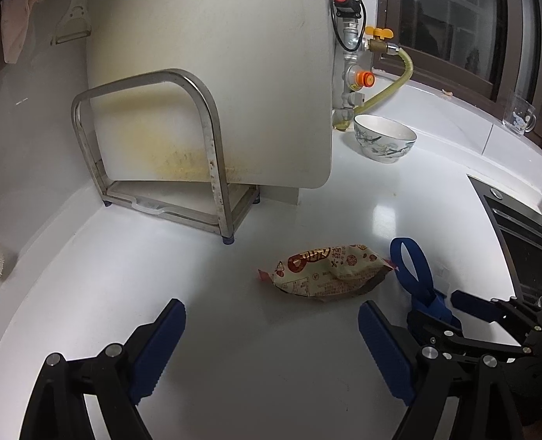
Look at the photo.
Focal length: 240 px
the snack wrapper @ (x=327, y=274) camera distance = 19.5 cm
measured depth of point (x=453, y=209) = 29.3 cm
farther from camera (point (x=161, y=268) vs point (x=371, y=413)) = point (x=161, y=268)
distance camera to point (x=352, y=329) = 17.0 cm
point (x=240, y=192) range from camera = 26.2 cm
